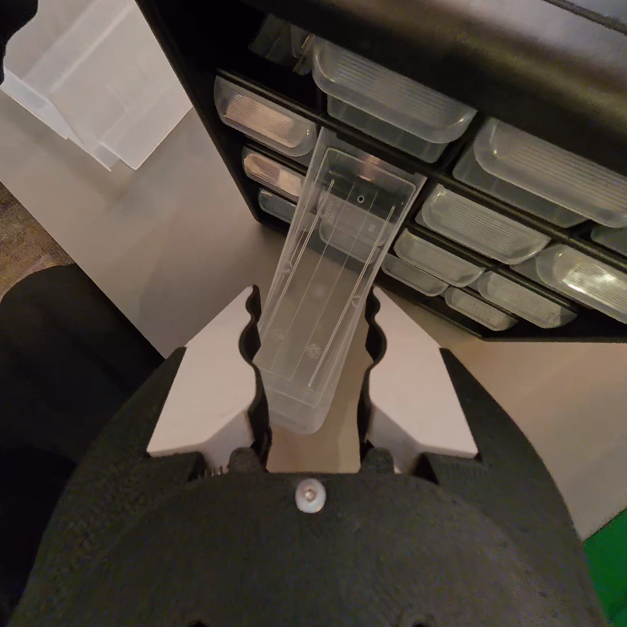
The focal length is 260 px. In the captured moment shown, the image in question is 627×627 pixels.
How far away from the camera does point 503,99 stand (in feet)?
0.221

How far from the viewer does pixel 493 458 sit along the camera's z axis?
0.060 metres

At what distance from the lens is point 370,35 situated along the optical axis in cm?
6.9

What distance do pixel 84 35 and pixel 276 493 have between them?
515 mm

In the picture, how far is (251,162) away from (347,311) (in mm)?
121

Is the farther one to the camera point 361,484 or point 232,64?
point 232,64

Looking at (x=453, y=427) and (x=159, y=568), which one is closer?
(x=159, y=568)

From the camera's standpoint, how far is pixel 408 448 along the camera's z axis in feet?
0.209

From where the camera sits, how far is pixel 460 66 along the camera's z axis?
66 millimetres

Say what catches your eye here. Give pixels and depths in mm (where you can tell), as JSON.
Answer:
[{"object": "table", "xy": [153, 238], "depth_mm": 282}, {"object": "black cabinet", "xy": [441, 33], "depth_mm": 63}, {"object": "frosted clear container", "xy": [84, 84]}, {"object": "clear drawer", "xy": [326, 270]}]

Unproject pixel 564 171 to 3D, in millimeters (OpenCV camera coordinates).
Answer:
(76, -43, 79)

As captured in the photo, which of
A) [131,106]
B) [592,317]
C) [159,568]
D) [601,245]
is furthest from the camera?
[131,106]

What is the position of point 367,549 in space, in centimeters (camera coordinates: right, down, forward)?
(0.9, 3.8, 4.3)

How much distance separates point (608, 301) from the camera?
0.399 feet

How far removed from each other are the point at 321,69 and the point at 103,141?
262 mm

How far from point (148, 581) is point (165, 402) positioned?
0.127 feet

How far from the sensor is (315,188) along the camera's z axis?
140 millimetres

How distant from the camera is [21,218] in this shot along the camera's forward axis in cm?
99.9
